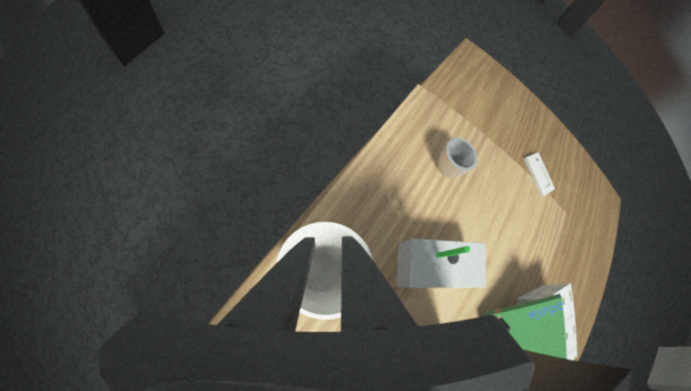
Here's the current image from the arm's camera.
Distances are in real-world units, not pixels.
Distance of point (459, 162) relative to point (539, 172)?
17.0cm
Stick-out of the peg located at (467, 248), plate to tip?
6.0cm
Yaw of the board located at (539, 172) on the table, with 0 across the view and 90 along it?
69 degrees
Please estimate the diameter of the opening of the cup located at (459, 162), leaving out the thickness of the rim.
3.9cm
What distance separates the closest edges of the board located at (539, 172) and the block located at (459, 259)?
18.7cm
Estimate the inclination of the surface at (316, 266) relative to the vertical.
90 degrees
